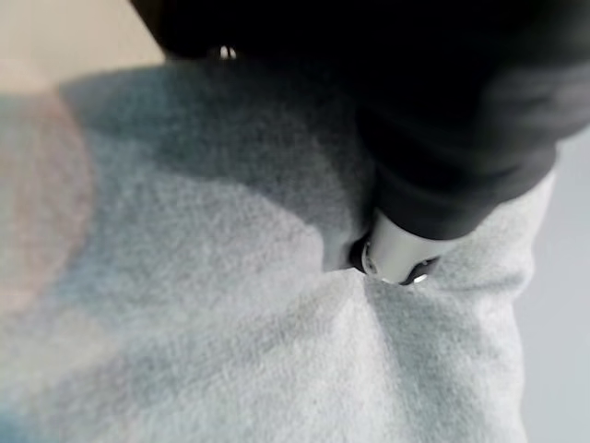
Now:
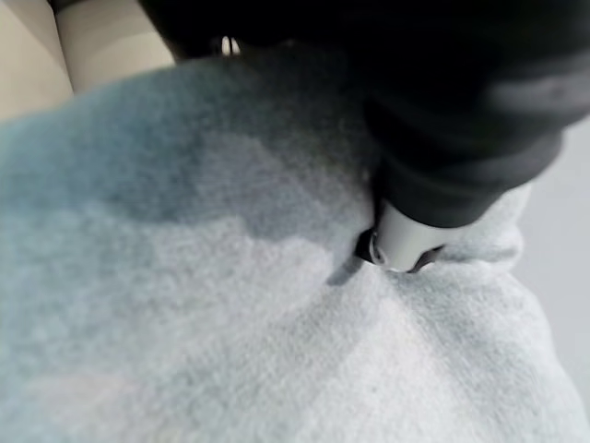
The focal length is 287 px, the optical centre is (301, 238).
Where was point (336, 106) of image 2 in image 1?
moved
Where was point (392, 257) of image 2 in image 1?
moved
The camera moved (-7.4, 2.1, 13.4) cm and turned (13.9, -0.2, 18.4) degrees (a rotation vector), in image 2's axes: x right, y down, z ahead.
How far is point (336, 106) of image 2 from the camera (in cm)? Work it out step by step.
Match in image 1: it moved, so can't triangulate
Depth by eye: about 7.8 cm
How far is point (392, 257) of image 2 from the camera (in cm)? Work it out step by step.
Match in image 1: it moved, so can't triangulate
Depth by eye: about 8.8 cm
